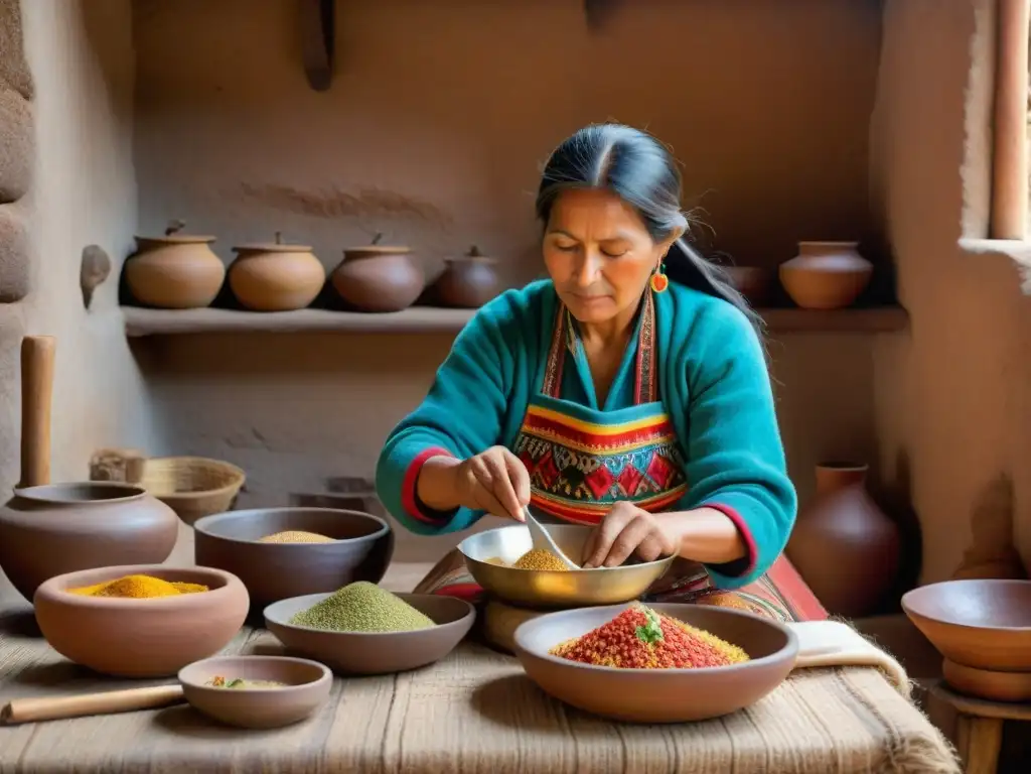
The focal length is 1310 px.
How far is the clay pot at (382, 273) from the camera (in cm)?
402.3
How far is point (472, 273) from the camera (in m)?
4.090
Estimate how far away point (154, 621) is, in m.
1.541
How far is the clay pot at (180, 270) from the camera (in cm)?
392.0
